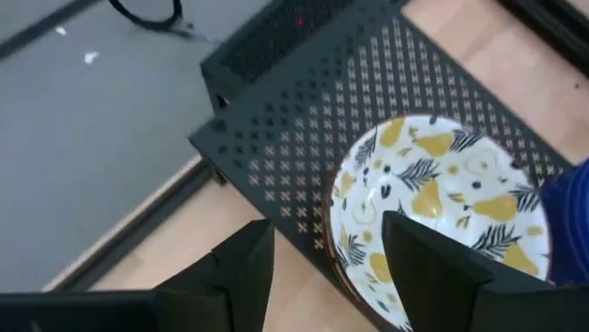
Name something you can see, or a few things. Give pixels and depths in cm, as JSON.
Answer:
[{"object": "cream floral mini bowl", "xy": [435, 195], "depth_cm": 22.0}]

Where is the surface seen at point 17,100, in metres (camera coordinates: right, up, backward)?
(-1.091, 0.257, -1.191)

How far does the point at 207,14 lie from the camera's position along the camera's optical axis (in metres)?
1.365

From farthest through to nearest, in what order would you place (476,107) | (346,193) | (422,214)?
(476,107) > (422,214) > (346,193)

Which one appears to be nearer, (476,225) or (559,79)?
(476,225)

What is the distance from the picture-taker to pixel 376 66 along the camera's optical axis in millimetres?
258

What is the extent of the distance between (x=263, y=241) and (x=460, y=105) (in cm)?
24.2

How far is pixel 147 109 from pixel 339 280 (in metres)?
1.253

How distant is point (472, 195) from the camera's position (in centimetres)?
21.3

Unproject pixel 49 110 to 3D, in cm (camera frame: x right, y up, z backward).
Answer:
(-96.8, 21.8, -119.6)

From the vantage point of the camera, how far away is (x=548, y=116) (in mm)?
436

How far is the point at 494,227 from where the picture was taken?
206mm

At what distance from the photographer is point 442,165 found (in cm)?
21.5

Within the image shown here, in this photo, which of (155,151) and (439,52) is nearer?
(439,52)

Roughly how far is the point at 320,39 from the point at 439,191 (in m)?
0.155

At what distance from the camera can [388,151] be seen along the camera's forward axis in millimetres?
208

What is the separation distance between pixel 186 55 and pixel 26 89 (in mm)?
632

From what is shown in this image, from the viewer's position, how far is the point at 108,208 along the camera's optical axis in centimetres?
114.1
